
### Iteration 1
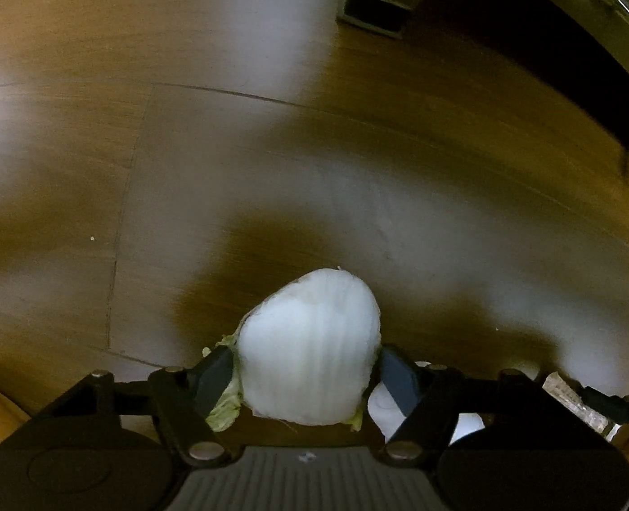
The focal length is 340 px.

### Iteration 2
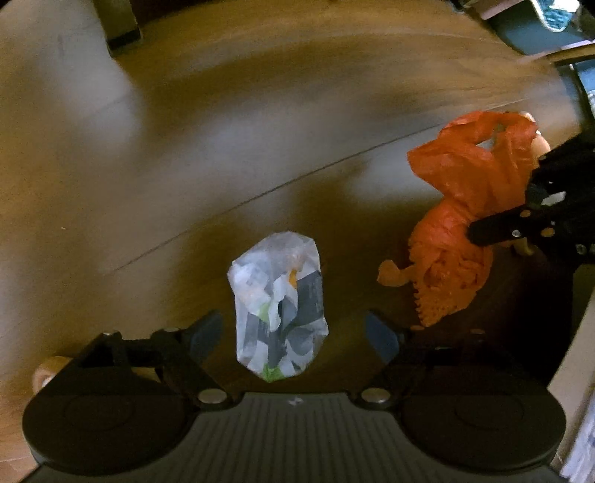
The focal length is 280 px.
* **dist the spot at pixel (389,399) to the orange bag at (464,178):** 14.8 cm
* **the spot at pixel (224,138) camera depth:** 22.5 cm
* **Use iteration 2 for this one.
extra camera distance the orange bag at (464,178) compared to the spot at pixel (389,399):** 9.1 cm
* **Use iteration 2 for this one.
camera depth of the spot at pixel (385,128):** 26.9 cm
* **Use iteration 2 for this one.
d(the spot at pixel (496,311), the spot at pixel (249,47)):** 47.1 cm
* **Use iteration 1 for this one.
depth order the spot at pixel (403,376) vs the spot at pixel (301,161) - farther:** the spot at pixel (301,161)
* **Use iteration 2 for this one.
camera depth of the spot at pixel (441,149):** 15.2 cm
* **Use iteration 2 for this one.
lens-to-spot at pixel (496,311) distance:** 33.0 cm
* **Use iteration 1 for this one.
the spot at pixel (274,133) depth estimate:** 15.0 cm
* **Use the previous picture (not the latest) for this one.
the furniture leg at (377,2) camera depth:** 13.6 cm
